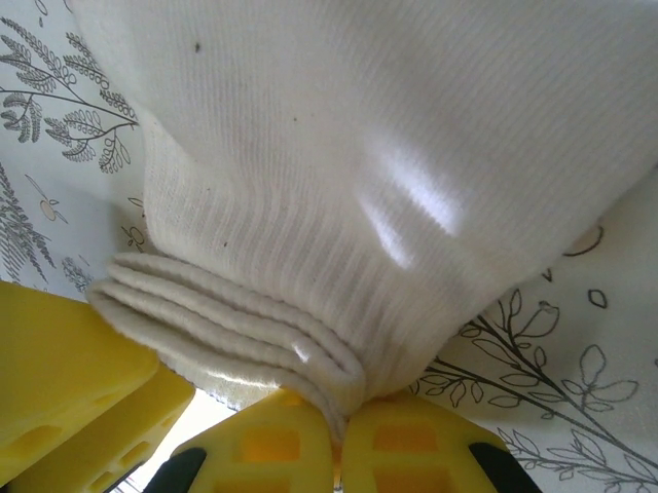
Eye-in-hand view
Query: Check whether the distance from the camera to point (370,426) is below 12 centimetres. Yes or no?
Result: Yes
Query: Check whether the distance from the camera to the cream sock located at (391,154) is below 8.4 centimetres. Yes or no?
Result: Yes
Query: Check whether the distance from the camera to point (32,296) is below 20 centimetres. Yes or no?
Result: Yes
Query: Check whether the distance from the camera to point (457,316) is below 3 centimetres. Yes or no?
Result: No
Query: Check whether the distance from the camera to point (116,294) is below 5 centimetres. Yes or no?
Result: No
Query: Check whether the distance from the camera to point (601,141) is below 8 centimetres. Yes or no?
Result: Yes
